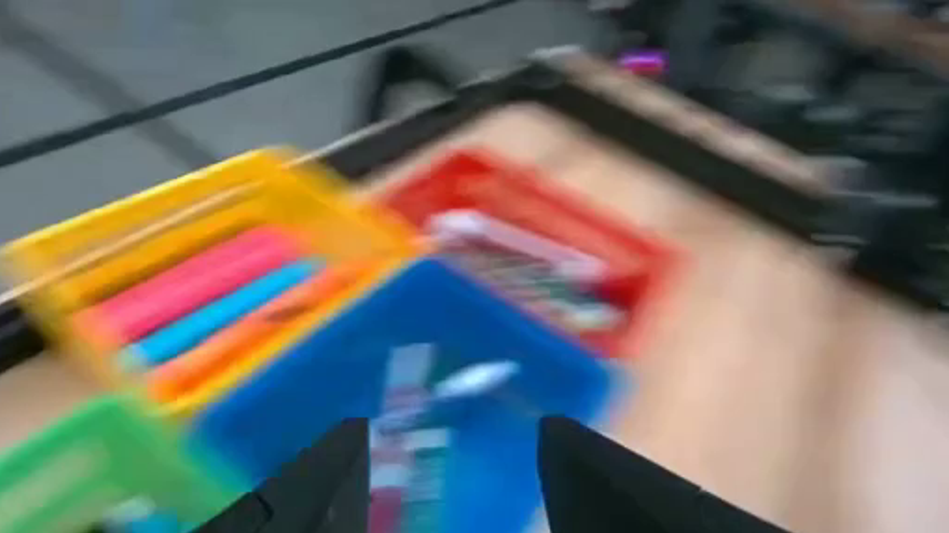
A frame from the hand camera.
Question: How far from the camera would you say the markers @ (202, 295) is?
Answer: 29.5 cm

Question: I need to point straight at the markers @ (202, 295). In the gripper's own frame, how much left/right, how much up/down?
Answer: left by 11.0 cm, down by 2.4 cm

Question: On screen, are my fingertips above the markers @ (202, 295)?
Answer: no

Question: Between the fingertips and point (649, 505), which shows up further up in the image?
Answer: the fingertips

